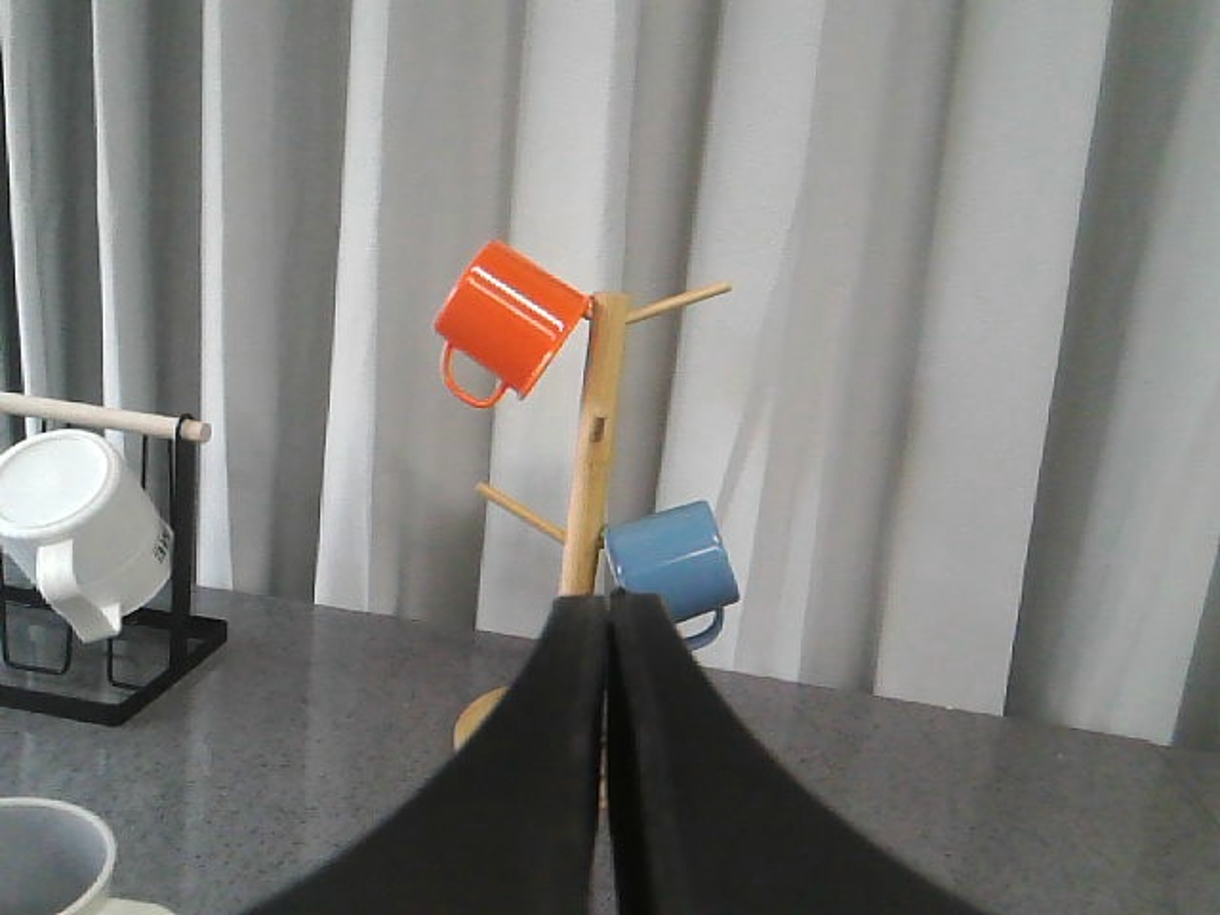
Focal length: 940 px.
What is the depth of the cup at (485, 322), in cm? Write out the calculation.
Physical span ≈ 6.7 cm
Opposite edges: (448, 299), (548, 362)
Span in pixels = sqrt((548 - 448)^2 + (362 - 299)^2) = 118 px
Distance from the camera = focal length * physical span / span in pixels = 940 * 6.7 / 118 = 53.4 cm
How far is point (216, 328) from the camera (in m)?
0.725
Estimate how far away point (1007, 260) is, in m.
0.638
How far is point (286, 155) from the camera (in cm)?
72.4
